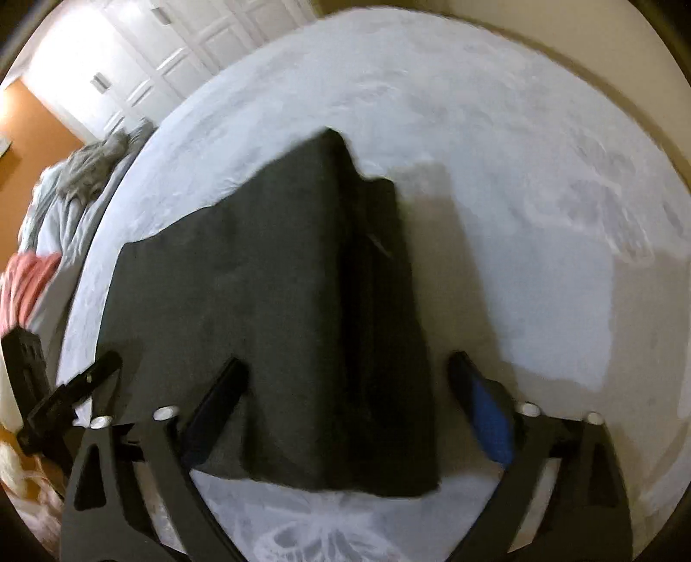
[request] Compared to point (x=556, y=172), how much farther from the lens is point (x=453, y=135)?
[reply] Approximately 4.4 centimetres
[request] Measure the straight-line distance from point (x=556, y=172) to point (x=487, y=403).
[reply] Approximately 15.2 centimetres
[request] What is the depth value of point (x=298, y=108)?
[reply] Approximately 28.6 centimetres
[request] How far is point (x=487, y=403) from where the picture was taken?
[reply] Approximately 7.5 centimetres
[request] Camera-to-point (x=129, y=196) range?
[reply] Approximately 54.1 centimetres
